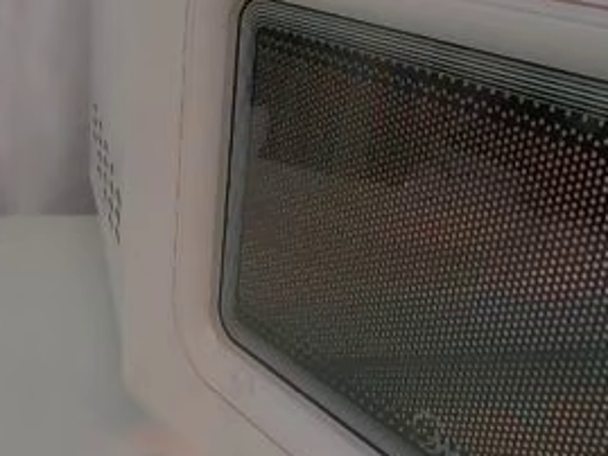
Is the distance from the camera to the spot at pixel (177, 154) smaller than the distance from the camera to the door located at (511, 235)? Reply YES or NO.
NO
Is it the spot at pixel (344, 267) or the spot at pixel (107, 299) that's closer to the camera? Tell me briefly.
The spot at pixel (344, 267) is closer.
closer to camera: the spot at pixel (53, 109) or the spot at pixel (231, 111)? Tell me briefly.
The spot at pixel (231, 111) is closest.
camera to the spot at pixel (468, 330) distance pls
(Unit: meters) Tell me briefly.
Looks like 0.234 m.
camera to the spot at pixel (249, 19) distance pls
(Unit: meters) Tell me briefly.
Maybe 0.280 m.
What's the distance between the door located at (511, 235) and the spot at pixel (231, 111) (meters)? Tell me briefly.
0.112 m or so.
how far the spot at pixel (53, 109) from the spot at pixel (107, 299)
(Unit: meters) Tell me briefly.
The distance is about 0.214 m.
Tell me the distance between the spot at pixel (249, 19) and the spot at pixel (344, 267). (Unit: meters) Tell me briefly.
Best guess: 0.083 m.
